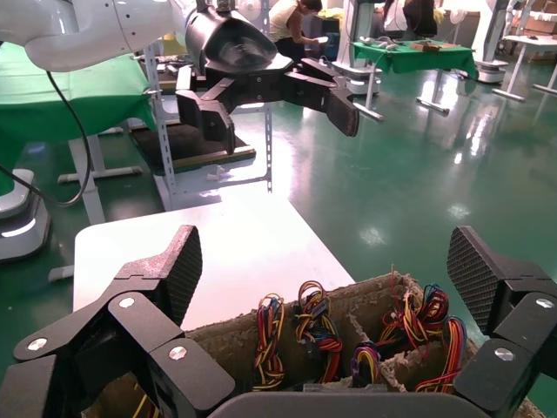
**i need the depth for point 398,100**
Close to 168.1 inches.

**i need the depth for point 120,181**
Close to 103.6 inches.

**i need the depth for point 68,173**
Close to 105.0 inches.

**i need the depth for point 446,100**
Close to 170.4 inches.

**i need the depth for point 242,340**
Close to 16.1 inches.

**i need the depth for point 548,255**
Close to 78.1 inches.

